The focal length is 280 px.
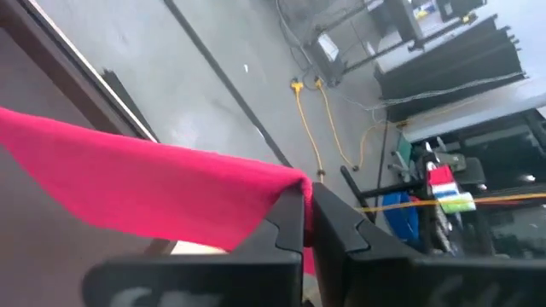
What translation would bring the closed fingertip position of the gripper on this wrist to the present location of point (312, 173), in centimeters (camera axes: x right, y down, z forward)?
(32.7, 16.1, 221.1)

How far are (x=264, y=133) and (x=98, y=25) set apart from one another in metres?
1.13

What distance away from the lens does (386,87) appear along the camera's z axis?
4386mm

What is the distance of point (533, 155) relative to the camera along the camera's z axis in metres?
3.49

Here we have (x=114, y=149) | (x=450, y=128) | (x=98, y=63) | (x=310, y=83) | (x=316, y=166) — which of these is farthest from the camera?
(x=450, y=128)

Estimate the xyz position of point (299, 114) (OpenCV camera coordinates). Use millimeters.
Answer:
(231, -328, 2412)

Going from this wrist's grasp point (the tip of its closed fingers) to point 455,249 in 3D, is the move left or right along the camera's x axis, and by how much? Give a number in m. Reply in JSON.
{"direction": "right", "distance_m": 1.217}

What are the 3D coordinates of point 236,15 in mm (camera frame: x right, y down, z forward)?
(-273, -1042, 2094)

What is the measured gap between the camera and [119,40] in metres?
1.29

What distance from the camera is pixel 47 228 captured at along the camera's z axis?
0.27 meters

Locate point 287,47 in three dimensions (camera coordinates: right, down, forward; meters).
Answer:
(0.137, -0.984, 2.581)

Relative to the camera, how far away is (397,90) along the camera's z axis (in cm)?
433.1

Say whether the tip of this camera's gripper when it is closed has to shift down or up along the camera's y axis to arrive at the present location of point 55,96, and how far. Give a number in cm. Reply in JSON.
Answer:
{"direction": "up", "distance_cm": 8.0}

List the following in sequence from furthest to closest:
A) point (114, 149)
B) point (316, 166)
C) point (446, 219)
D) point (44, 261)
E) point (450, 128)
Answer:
1. point (450, 128)
2. point (316, 166)
3. point (446, 219)
4. point (44, 261)
5. point (114, 149)

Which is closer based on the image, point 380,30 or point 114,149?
point 114,149

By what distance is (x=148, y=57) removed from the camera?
139.3cm

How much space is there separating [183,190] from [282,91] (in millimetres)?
2251

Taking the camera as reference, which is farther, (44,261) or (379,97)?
(379,97)

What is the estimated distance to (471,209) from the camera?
1.80 m

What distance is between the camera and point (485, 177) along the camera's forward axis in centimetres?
363.0

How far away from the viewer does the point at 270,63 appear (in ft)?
7.48

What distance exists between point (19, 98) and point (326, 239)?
0.35 m

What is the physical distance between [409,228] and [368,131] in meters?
1.30

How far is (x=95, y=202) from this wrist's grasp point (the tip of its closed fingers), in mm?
128

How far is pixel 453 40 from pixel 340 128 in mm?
2244

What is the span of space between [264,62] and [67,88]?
6.672 ft

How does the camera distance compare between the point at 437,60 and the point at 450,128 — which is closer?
the point at 437,60
